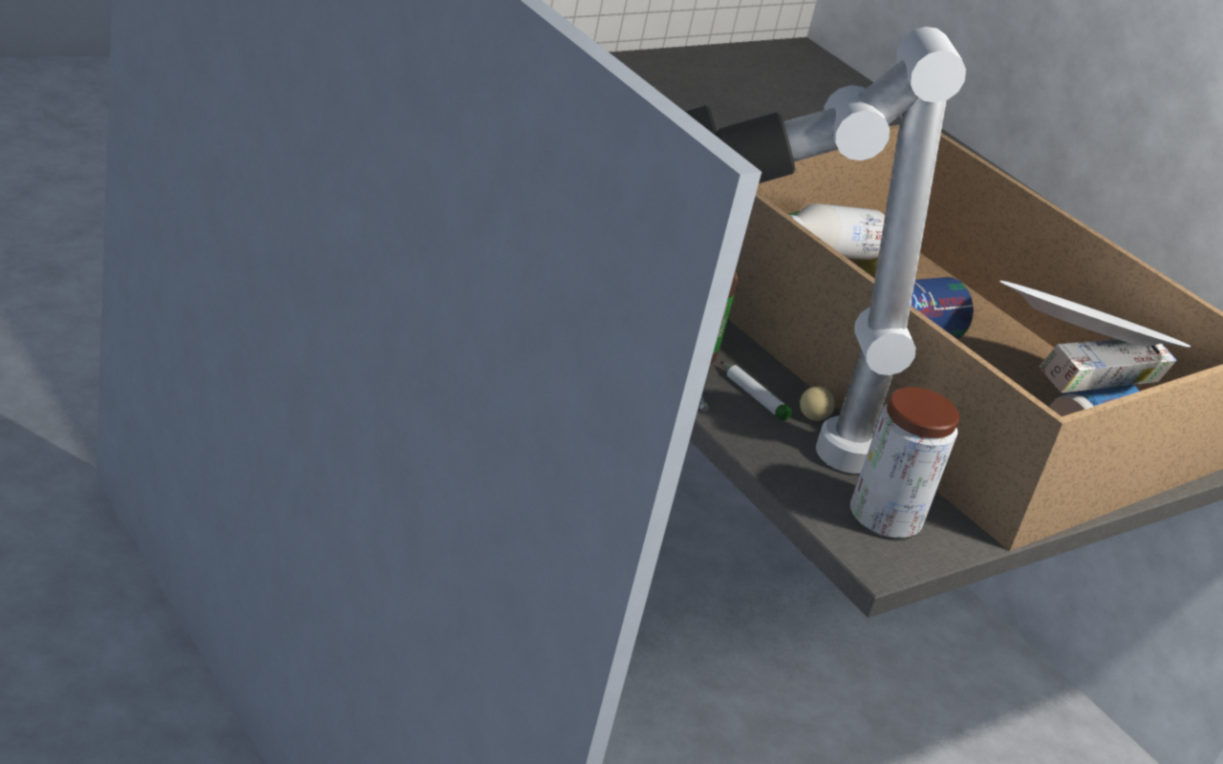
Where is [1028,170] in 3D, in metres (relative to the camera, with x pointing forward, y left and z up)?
(2.625, -0.648, 0.329)

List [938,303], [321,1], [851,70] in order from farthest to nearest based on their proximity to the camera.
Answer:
[851,70] > [938,303] > [321,1]

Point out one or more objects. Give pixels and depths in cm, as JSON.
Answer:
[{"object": "bottle", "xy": [845, 228], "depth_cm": 208.5}, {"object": "ball", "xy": [817, 403], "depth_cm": 192.8}]

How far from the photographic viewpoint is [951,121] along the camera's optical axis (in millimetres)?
2741

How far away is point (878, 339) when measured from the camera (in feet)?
5.846

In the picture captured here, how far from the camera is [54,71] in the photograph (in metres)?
3.837

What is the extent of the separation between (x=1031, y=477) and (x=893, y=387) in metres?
0.204

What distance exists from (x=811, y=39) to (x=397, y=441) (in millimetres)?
1500

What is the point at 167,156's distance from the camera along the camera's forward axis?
7.158 feet

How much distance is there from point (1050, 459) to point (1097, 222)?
888mm

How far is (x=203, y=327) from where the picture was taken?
2.179 metres

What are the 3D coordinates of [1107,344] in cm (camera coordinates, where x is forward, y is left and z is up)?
(197.5, -58.0, 4.4)

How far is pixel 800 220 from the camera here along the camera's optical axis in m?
2.059

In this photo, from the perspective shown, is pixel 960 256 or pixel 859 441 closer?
pixel 859 441

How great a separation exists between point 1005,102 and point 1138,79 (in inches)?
10.02

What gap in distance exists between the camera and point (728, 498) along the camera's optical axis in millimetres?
2973

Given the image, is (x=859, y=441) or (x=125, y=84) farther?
(x=125, y=84)

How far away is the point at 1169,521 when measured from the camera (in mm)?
2518
